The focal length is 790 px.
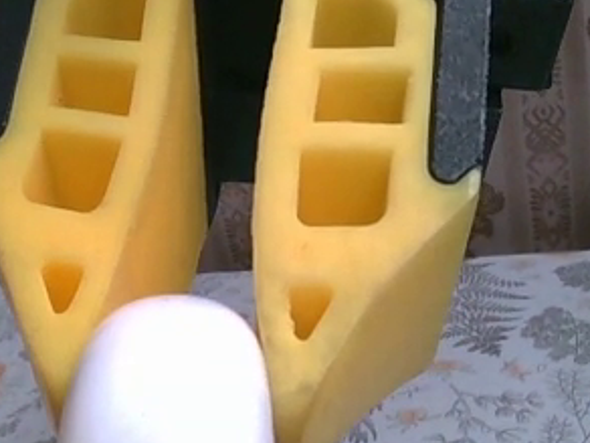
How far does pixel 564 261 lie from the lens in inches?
25.27

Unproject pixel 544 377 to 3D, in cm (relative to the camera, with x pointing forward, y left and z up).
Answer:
(50.4, -15.0, -9.5)

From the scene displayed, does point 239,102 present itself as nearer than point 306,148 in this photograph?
No

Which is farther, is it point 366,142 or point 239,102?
point 239,102

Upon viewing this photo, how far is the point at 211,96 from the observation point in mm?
147

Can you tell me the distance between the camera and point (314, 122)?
0.312ft

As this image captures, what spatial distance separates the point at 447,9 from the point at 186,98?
0.04 metres

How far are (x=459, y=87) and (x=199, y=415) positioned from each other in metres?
0.05

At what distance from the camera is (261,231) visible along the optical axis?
0.09 metres

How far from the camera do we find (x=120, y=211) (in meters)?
0.09

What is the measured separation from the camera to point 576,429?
0.46m

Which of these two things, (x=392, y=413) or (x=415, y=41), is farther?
(x=392, y=413)

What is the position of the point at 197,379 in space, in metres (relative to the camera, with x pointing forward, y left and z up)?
(0.071, 0.009, -0.014)

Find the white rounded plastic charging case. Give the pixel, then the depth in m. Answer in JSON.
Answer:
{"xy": [160, 437], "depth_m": 0.065}

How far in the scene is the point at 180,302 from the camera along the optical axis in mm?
80

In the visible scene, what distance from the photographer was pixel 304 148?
9.4 cm

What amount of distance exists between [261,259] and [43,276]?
0.083 ft

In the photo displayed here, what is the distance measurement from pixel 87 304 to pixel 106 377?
17 mm
